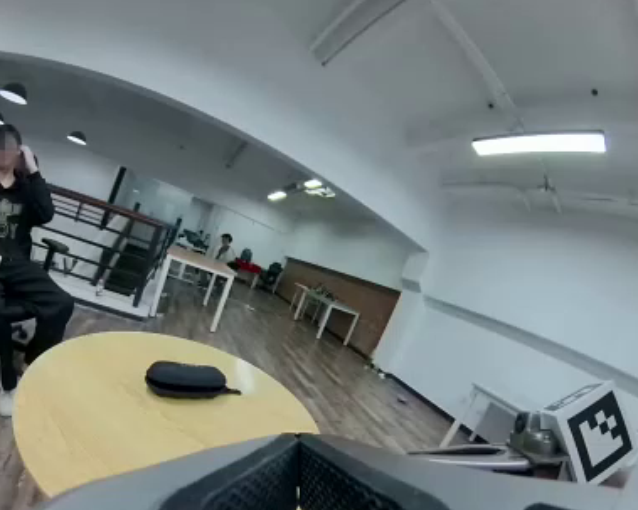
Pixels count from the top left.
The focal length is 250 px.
### how far is the spot at pixel (255, 233) from the spot at pixel (350, 377) in real life
Give it in metres. Digits only.
3.86

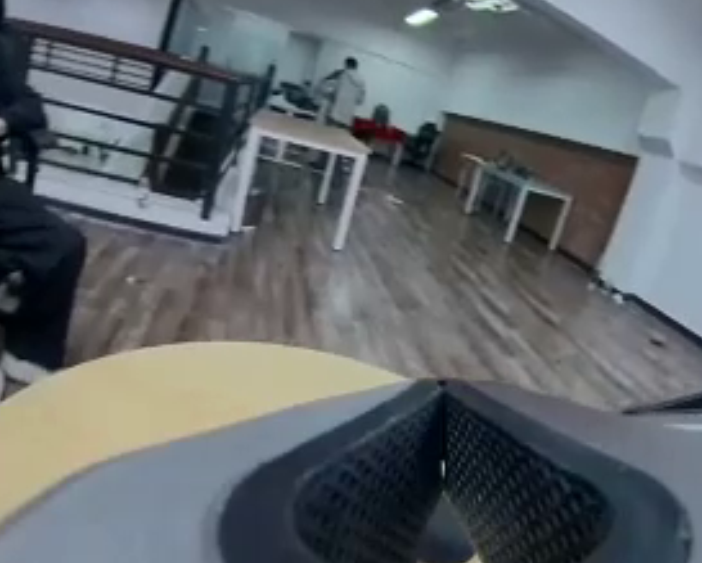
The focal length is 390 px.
### how far is the spot at pixel (515, 248) from the spot at pixel (232, 78) in real life
Give it in metres. Digits only.
3.22

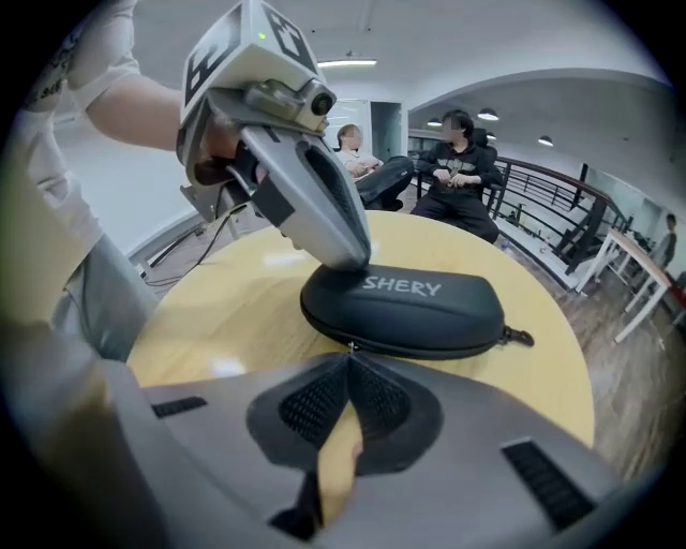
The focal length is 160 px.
### how far is the spot at pixel (212, 313) from the spot at pixel (344, 246) in real life
Give it in metres. Digits only.
0.20

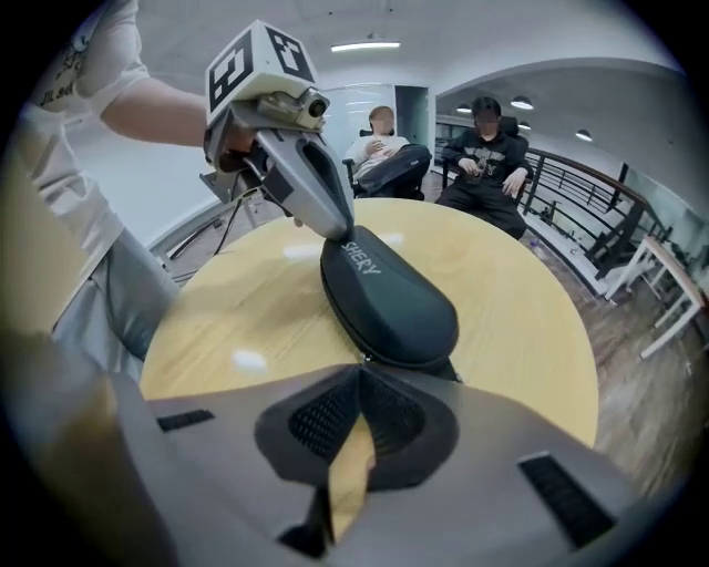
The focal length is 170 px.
### how far is the spot at pixel (497, 188) from the spot at pixel (370, 196) in real life
Give it in metres. Digits only.
0.81

